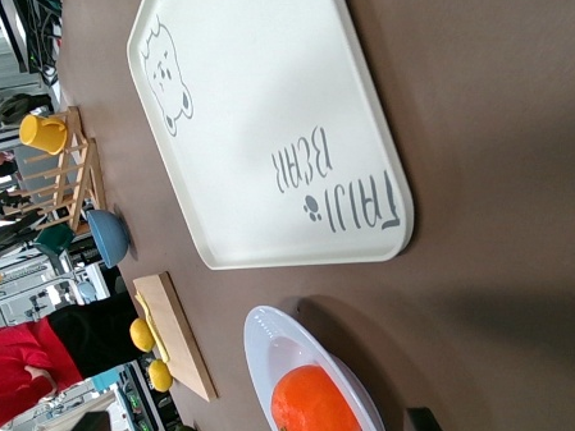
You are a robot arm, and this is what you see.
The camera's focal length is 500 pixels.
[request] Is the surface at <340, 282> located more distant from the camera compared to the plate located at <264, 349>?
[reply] no
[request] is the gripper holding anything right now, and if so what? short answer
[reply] nothing visible
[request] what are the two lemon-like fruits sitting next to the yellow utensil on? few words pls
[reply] a wooden cutting board
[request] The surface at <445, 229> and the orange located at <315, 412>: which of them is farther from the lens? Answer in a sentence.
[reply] Of the surface at <445, 229> and the orange located at <315, 412>, the more distant from the viewpoint is the orange located at <315, 412>.
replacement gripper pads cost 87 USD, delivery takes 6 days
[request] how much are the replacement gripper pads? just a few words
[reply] 87 USD
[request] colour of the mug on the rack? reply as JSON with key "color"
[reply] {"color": "yellow"}
